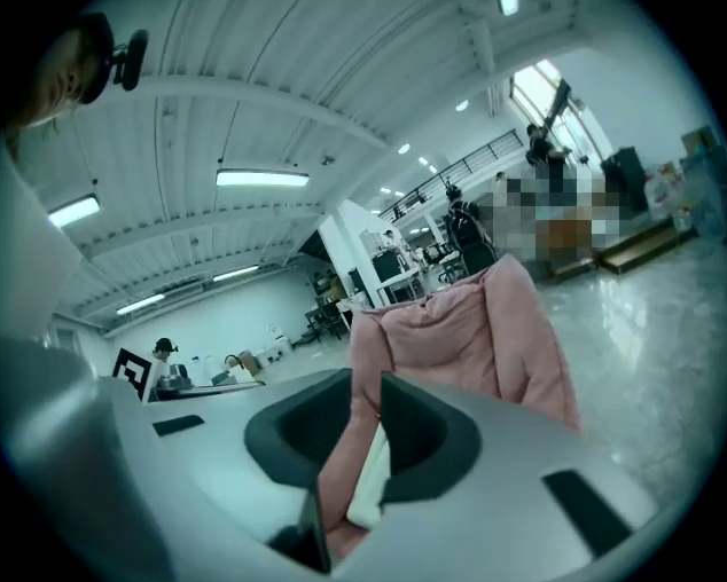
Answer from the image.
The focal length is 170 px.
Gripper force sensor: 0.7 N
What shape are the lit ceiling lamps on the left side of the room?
They are long, narrow rectangles.

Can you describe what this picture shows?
A fisheye view from a gripper shows a padded pink item just ahead, in a large white room with several people, desks and boxes in the background.

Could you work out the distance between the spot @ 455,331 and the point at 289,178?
2.35 m

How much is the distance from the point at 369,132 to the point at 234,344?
5.39 m

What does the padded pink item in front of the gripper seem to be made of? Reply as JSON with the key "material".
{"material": "fabric"}

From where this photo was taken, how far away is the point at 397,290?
3.13 m

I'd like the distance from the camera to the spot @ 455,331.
0.47 m

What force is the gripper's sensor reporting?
0.7 N

